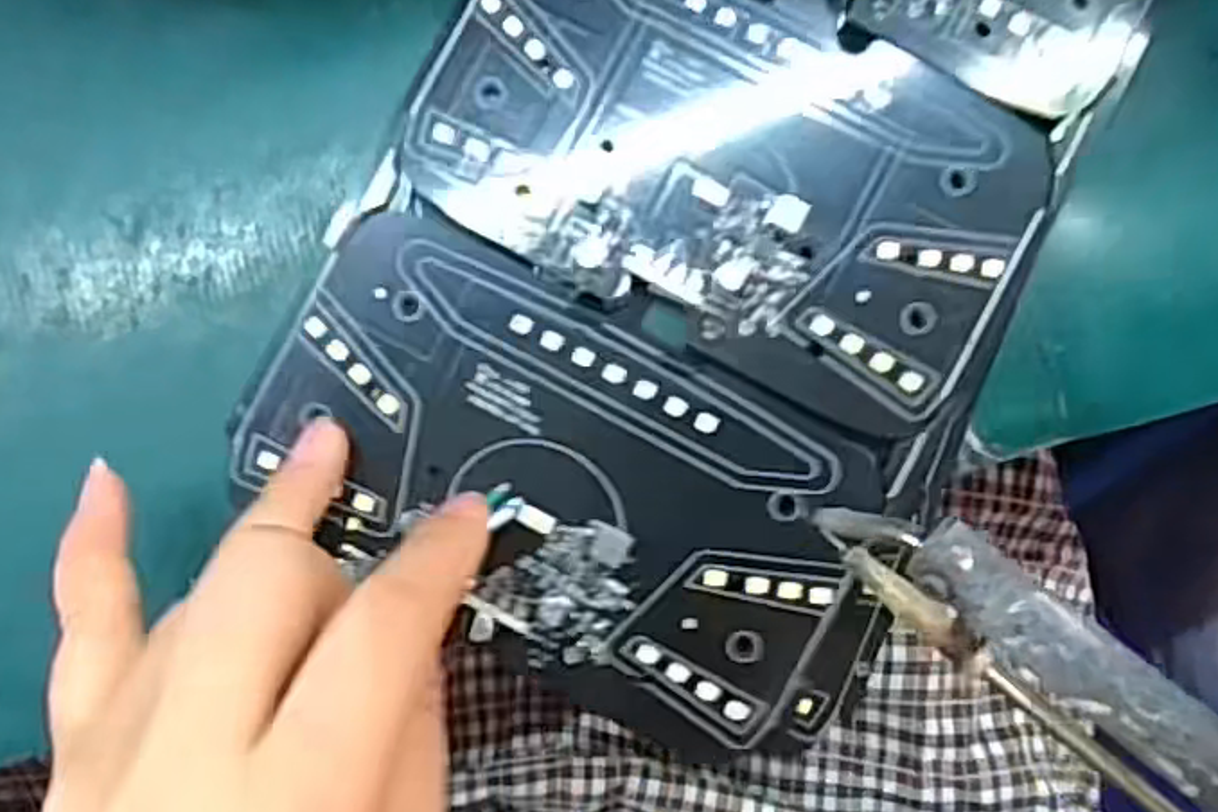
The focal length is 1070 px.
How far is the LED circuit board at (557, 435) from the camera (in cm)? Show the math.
Edge pixels: (280, 339), (868, 662)
Physical size: about 14.7 cm
Size in pixels = sqrt((868 - 280)^2 + (662 - 339)^2) = 671 px
Depth = focal length * physical size / size in pixels = 1070 * 14.7 / 671 = 23.4 cm
